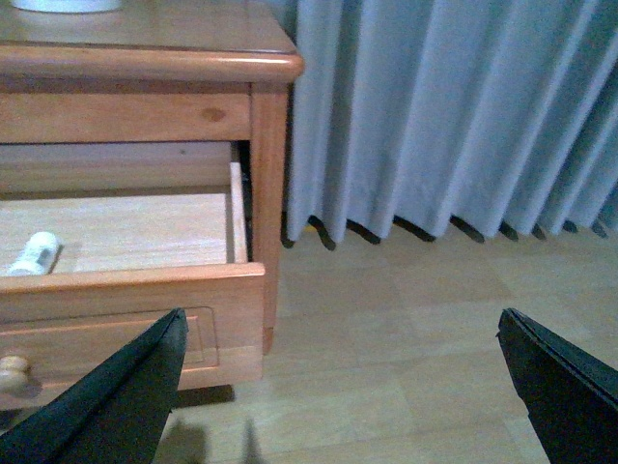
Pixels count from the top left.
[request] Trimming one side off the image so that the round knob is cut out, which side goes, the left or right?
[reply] left
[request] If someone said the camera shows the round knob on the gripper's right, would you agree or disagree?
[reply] disagree
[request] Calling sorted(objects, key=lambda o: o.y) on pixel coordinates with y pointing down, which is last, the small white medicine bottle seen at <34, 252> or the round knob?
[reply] the round knob
